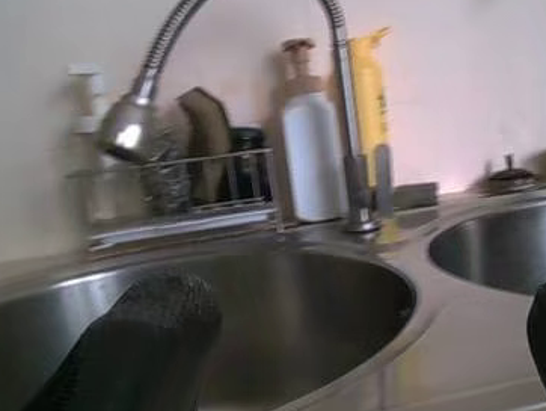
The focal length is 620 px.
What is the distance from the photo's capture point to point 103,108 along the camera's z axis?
61.6 centimetres

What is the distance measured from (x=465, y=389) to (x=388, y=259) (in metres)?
0.25

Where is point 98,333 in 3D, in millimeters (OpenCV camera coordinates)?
(-22, 17, 82)

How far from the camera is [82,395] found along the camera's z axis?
6.8 centimetres

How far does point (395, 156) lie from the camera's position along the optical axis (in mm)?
683

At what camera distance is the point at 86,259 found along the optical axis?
0.61 metres

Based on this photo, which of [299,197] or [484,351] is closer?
[484,351]

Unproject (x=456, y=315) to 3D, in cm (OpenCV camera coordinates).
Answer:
(10.0, 6.0, 32.3)

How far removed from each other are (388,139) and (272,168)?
14.7cm

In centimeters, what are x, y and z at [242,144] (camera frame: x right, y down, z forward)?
(-2.9, -6.1, 62.4)

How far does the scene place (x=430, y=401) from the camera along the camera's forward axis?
22.6cm

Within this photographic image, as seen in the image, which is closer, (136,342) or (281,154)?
(136,342)

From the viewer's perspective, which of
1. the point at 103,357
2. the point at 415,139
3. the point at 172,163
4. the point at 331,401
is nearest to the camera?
the point at 103,357

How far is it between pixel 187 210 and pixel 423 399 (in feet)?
1.37

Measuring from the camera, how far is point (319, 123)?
61.1cm

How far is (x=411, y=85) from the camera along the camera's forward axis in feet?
2.22

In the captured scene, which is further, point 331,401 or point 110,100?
point 110,100

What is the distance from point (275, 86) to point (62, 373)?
1.990 feet

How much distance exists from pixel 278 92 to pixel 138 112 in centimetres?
25.7

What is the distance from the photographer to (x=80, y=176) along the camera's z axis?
0.63 meters

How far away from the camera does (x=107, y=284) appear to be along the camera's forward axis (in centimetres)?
56.7

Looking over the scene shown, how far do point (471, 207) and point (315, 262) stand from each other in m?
0.19

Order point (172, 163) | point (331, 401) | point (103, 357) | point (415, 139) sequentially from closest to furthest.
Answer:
point (103, 357)
point (331, 401)
point (172, 163)
point (415, 139)
